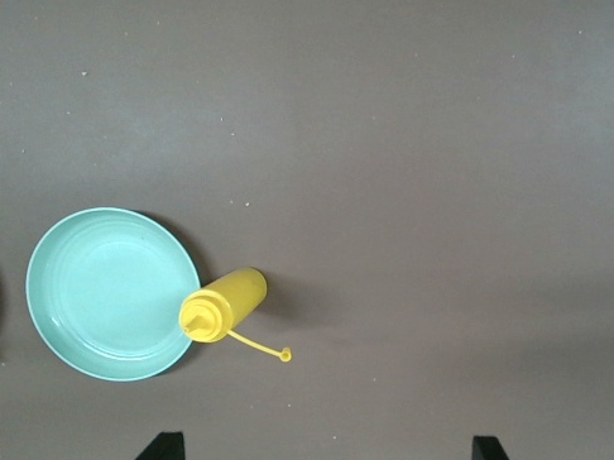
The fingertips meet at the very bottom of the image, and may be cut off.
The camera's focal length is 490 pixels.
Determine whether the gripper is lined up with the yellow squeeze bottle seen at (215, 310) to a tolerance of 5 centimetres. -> Nope.
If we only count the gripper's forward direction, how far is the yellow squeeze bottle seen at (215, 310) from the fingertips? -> 24.9 centimetres.
